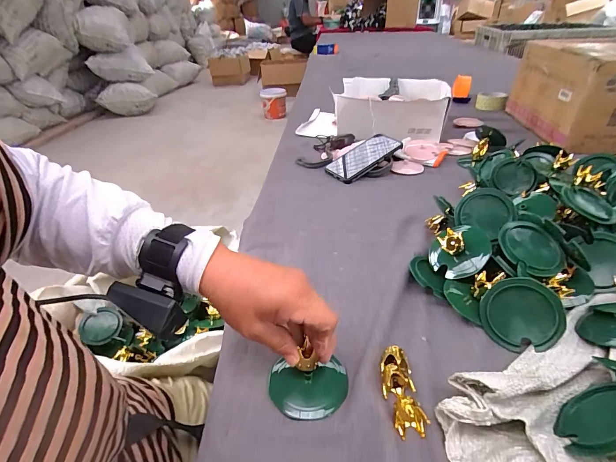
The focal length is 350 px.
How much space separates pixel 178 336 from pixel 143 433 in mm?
338

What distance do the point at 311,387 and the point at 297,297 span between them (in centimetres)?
14.6

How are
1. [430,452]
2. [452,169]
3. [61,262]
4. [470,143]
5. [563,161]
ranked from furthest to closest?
[470,143]
[452,169]
[563,161]
[61,262]
[430,452]

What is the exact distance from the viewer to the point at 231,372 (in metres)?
0.34

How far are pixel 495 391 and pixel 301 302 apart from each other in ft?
0.56

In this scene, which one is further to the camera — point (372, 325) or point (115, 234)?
point (372, 325)

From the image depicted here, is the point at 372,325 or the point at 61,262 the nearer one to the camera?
the point at 61,262

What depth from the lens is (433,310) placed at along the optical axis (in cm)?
40.6

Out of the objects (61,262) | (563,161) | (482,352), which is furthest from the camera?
(563,161)

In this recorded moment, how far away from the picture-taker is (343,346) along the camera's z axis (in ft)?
1.18

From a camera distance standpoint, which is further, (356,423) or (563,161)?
(563,161)

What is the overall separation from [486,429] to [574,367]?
0.10 m

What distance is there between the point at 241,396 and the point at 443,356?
20.3cm

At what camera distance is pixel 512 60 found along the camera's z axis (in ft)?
7.01

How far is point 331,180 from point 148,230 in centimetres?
43.8

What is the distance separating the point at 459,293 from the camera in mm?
440

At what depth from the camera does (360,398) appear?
0.31 m

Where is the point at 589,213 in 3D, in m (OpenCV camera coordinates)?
(0.395, -0.025, 0.485)

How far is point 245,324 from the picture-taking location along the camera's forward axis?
0.941 ft

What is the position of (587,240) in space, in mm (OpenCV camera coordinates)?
(357, 13, 441)

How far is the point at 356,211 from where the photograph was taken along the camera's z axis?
0.59 m

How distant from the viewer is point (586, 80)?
68.2cm

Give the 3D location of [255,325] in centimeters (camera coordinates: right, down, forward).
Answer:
(-4.4, 7.9, 28.8)
